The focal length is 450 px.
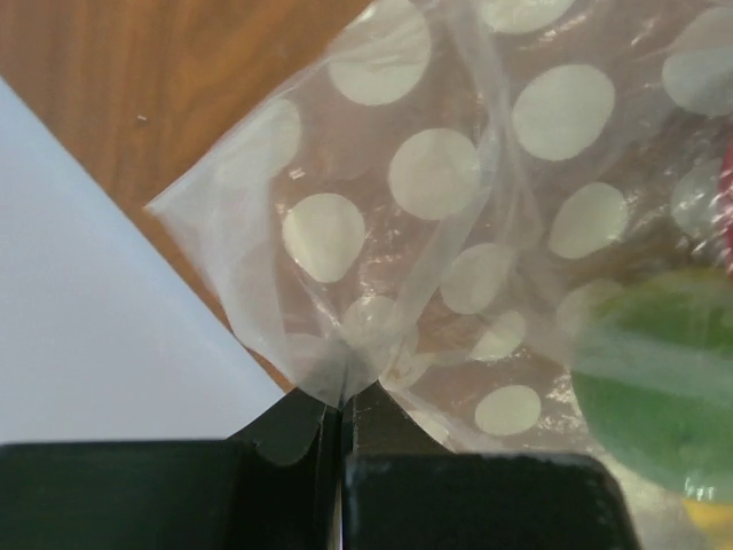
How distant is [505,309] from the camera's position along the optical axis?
208mm

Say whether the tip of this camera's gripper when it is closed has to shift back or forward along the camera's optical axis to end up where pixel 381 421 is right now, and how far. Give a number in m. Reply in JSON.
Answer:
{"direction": "back", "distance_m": 0.064}

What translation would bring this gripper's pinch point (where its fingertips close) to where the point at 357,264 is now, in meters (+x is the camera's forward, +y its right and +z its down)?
(0.069, 0.000, -0.031)

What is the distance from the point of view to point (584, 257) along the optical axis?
18.0cm

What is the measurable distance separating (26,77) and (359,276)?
0.264m

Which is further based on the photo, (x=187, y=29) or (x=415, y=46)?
(x=187, y=29)

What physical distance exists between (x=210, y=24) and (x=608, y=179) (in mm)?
176

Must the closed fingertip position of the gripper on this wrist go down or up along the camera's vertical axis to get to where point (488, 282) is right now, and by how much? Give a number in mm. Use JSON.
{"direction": "up", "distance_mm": 23}

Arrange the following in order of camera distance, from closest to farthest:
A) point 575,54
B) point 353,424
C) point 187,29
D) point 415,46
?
point 353,424
point 575,54
point 415,46
point 187,29

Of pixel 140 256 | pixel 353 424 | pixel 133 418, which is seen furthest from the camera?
pixel 140 256

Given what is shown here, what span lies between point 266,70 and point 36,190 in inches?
9.66

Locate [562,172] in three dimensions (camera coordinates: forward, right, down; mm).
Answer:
(165, 70, -39)

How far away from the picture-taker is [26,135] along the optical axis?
0.329 m

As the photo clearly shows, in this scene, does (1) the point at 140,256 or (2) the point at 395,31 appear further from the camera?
(1) the point at 140,256

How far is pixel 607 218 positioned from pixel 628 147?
0.090 feet

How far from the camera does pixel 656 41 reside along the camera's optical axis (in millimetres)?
129

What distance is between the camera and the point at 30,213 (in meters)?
0.320

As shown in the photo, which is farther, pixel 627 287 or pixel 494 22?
pixel 627 287

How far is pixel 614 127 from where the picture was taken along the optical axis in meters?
0.150

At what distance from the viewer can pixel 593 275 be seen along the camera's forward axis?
7.14 inches

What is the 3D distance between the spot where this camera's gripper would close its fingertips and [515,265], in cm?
9.0

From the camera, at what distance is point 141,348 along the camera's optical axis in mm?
340

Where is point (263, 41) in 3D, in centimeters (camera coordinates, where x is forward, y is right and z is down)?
(18.4, -4.6, -9.8)

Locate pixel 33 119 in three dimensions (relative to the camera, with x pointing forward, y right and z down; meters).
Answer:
(0.317, -0.244, -0.114)

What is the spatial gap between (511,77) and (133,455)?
6.40 inches

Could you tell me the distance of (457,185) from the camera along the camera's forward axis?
0.188 metres

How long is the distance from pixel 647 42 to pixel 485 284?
0.108 m
